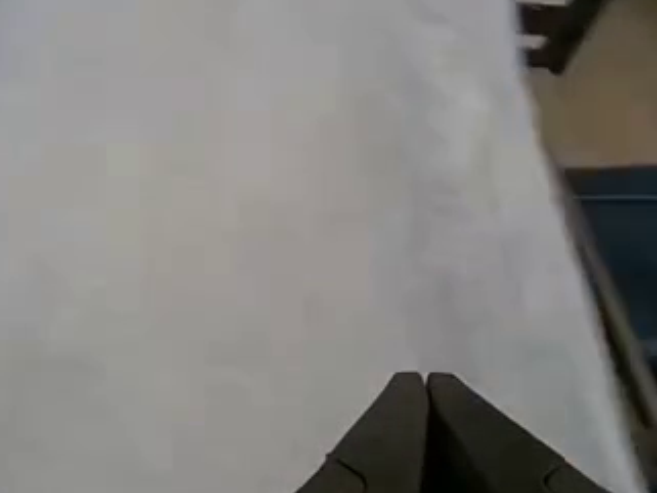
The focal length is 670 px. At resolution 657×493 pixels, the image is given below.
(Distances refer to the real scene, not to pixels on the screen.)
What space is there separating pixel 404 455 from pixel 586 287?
17.1 centimetres

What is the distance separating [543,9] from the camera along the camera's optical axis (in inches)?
21.02

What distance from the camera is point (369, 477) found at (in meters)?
0.07

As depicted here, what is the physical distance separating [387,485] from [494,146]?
20.3cm

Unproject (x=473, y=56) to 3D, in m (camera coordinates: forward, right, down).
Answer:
(0.276, 0.060, -0.078)

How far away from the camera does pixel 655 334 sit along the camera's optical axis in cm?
45.4

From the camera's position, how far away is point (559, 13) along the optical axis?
0.54 meters

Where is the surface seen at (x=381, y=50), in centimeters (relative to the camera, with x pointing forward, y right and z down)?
(26.9, 2.1, -7.8)

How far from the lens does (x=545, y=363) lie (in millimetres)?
203

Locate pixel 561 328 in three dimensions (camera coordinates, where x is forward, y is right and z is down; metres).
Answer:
(0.210, 0.075, 0.026)

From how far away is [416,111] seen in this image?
0.25 meters

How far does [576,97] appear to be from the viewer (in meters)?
1.64

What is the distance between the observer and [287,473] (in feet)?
0.56

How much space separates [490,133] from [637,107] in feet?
5.35

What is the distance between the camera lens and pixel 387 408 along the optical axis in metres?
0.09

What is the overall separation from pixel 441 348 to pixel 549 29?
1.429 feet

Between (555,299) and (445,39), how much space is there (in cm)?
12.3
